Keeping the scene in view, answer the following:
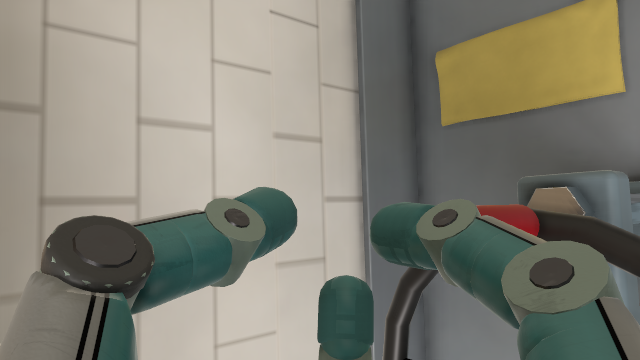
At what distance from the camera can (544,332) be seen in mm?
66

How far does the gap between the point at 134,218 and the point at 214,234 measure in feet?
1.076

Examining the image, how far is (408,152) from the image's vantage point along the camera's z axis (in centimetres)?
62.5

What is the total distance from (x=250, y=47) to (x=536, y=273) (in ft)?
1.489

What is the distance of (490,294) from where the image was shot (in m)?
0.084

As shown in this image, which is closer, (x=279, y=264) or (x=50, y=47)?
(x=50, y=47)

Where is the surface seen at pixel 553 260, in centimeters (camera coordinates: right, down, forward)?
(4.2, 1.4, 7.6)

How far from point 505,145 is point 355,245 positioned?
23.0cm

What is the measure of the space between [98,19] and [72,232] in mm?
377

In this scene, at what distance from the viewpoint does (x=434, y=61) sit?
24.32 inches

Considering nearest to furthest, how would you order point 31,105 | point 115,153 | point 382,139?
point 31,105 → point 115,153 → point 382,139

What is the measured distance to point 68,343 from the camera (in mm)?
58

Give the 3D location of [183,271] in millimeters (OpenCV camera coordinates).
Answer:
(-28, 19, 86)

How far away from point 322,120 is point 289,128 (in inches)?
2.14

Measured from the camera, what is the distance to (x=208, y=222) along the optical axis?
9.8 centimetres

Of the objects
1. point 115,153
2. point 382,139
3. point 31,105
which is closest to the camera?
point 31,105

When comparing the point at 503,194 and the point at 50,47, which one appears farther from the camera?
the point at 503,194

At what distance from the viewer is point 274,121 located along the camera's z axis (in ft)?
1.620

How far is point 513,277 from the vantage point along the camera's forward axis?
78 millimetres

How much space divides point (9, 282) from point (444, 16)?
1.949ft

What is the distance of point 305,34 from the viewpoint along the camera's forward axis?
0.534m

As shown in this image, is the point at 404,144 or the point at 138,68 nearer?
the point at 138,68

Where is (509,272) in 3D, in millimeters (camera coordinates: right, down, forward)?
(36, 17, 80)
